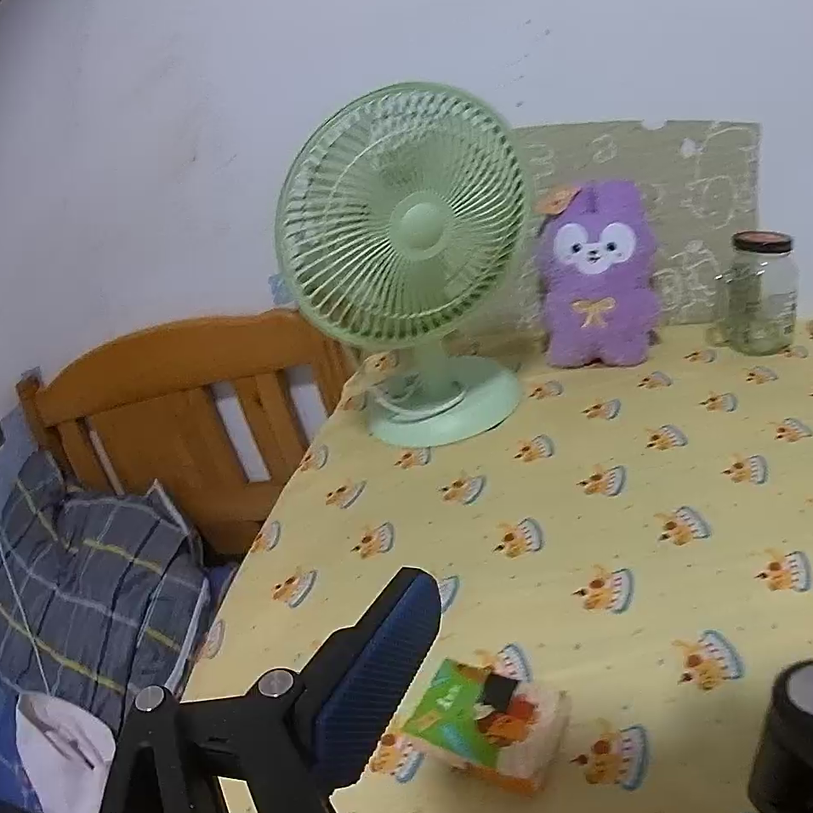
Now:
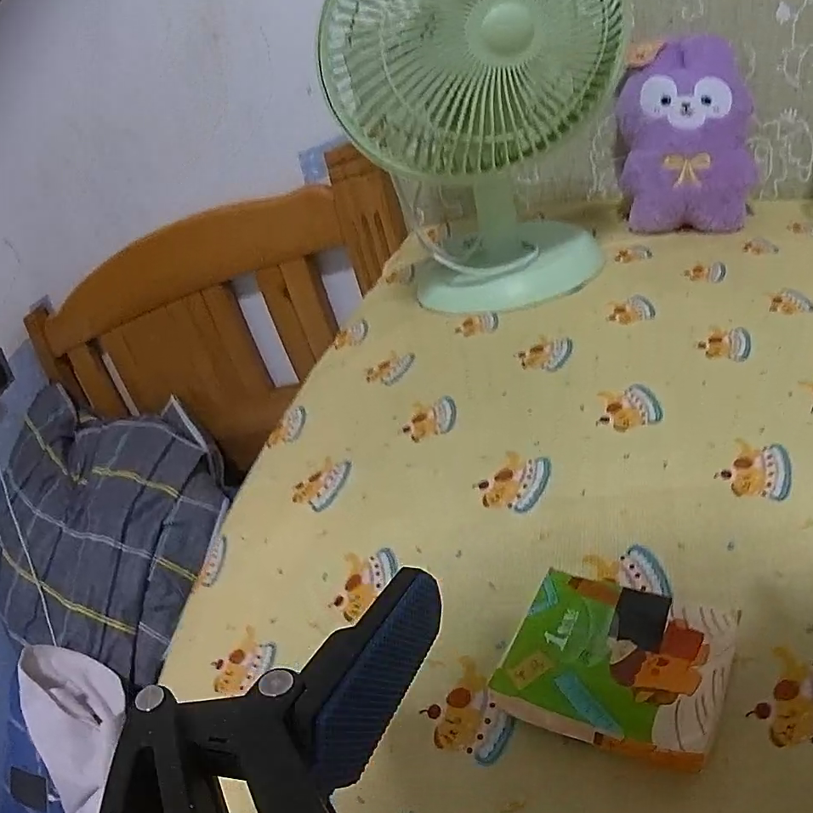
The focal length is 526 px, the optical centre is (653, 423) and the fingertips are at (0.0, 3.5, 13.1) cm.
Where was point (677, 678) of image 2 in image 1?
[514, 730]
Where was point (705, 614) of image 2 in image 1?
[539, 692]
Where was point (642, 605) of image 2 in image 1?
[501, 684]
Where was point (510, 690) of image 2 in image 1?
[415, 732]
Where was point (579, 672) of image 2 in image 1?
[456, 723]
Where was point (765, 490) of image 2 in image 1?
[610, 605]
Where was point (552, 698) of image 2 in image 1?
[439, 738]
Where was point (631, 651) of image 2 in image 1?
[489, 712]
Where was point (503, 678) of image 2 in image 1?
[410, 725]
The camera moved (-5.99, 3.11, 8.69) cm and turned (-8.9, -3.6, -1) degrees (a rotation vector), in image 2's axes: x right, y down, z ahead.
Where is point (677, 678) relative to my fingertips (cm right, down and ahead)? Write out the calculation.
In image 1: (514, 730)
Lens distortion: too large to triangulate
Depth ≈ 14.5 cm
Right of the camera ≈ 0.7 cm
Down from the camera ≈ 7.7 cm
Offset = (right, down, depth) - fingertips = (0.7, 7.7, 14.5) - (0.0, 3.5, 13.1) = (0.7, 4.2, 1.4) cm
Would the fingertips close on that exact spot? no
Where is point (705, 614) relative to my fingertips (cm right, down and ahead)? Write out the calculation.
In image 1: (539, 692)
Lens distortion: too large to triangulate
Depth ≈ 16.4 cm
Right of the camera ≈ 1.7 cm
Down from the camera ≈ 6.3 cm
Offset = (right, down, depth) - fingertips = (1.7, 6.3, 16.4) - (0.0, 3.5, 13.1) = (1.7, 2.8, 3.3) cm
Would the fingertips close on that exact spot? no
